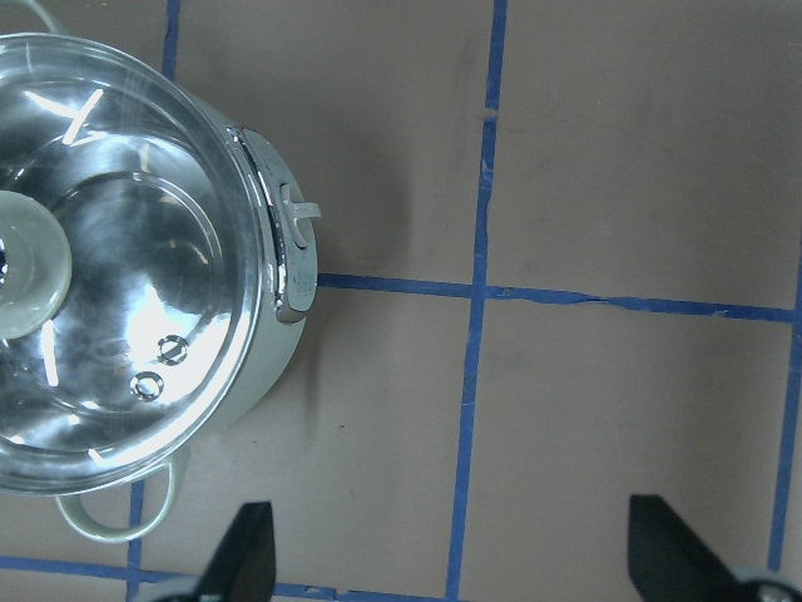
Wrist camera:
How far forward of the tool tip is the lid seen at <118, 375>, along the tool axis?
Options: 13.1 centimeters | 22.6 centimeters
22.6 centimeters
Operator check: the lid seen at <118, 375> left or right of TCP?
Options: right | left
left
